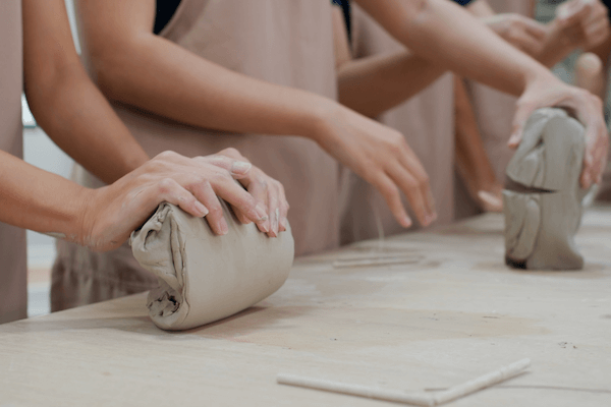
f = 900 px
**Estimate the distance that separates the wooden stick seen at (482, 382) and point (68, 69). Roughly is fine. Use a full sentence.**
Taking depth into account, the wooden stick seen at (482, 382) and point (68, 69) are 575 millimetres apart.

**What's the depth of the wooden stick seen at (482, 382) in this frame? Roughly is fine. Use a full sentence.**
The wooden stick seen at (482, 382) appears at a camera distance of 658 millimetres.

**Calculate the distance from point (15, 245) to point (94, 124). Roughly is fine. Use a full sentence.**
distance from point (15, 245) to point (94, 124) is roughly 166 millimetres

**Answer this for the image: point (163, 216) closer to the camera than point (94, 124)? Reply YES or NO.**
YES.

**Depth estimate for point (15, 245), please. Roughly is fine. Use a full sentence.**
In this image, the depth of point (15, 245) is roughly 900 millimetres.

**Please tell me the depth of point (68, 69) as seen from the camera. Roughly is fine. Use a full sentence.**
In camera coordinates, point (68, 69) has a depth of 980 millimetres.

